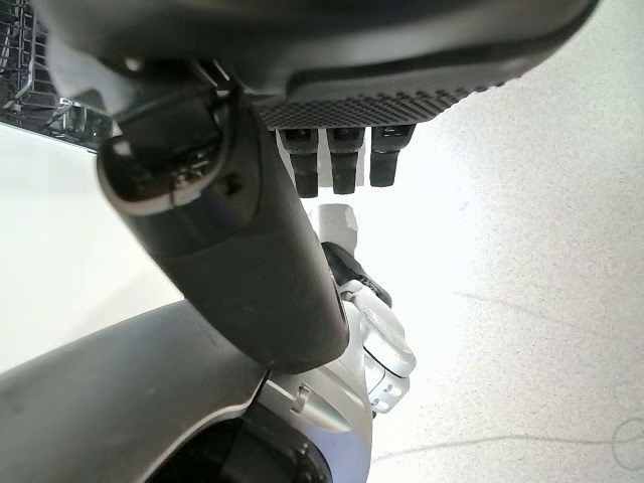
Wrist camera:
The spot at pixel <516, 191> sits 0.566 meters from the camera.
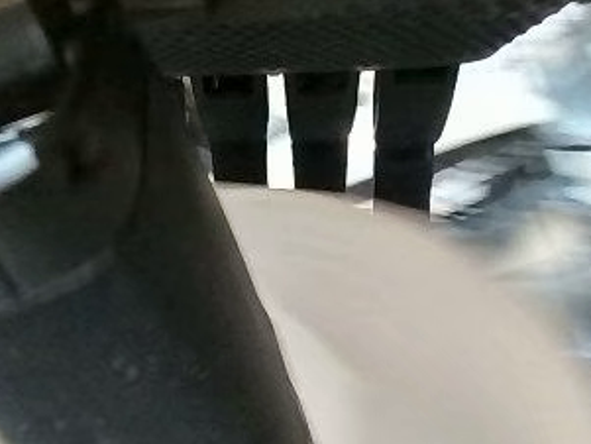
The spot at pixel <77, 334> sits 0.059 meters from the camera.
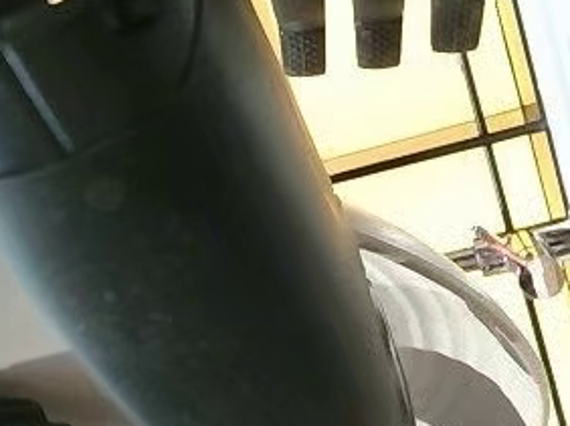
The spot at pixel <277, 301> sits 0.069 meters from the camera.
